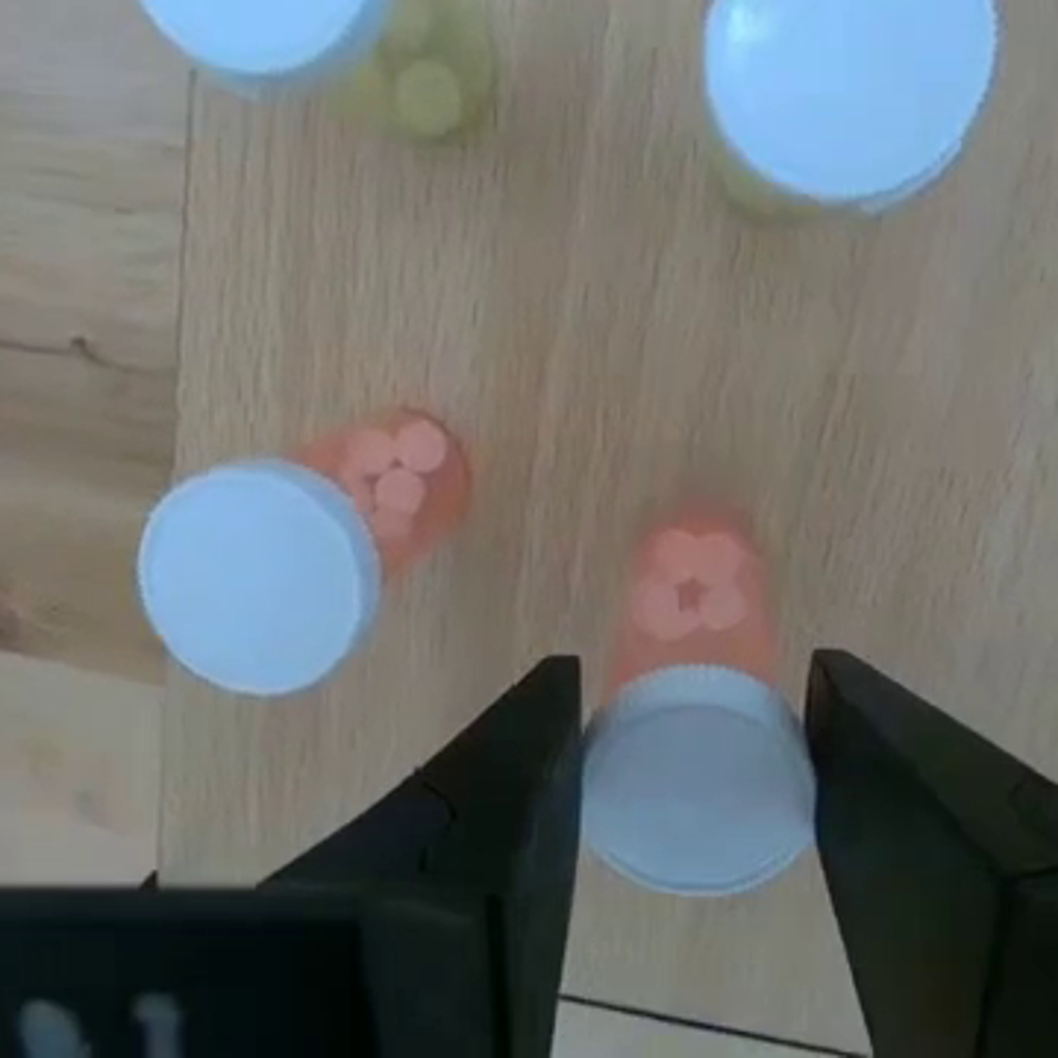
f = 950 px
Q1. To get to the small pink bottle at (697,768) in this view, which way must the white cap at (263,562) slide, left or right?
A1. Right.

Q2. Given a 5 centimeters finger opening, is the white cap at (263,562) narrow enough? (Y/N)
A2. Y.

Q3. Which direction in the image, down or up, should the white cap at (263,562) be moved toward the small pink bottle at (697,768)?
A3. Down.

